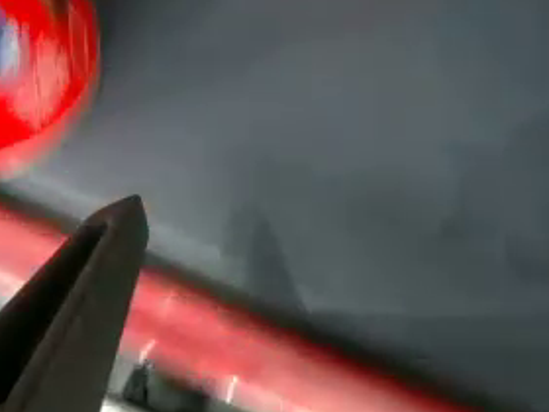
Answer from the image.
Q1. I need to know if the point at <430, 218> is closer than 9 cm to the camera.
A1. No

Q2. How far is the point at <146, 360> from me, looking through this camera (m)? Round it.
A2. 0.17

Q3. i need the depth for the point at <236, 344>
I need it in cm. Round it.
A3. 17

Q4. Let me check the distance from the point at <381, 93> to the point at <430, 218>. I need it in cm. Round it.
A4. 4

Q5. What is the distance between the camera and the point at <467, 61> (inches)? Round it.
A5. 7

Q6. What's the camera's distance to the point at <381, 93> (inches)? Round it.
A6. 7

